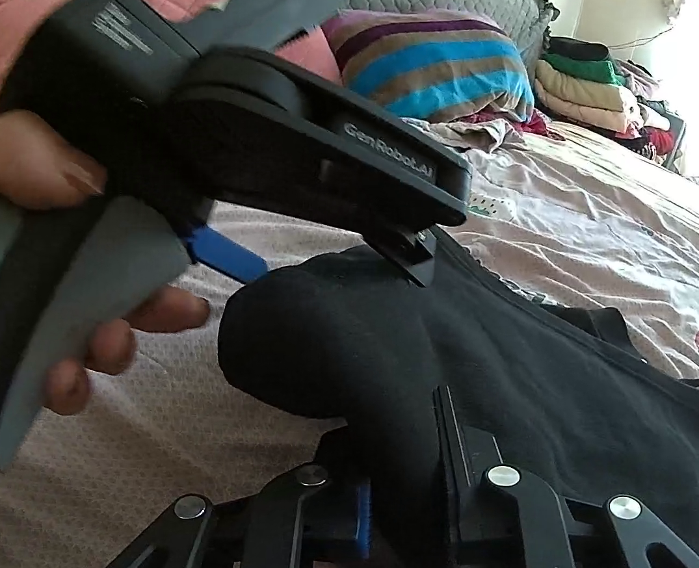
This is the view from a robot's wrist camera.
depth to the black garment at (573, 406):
17.0 centimeters
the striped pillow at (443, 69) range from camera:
68.5 centimeters
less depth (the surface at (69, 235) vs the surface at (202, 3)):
the surface at (69, 235)
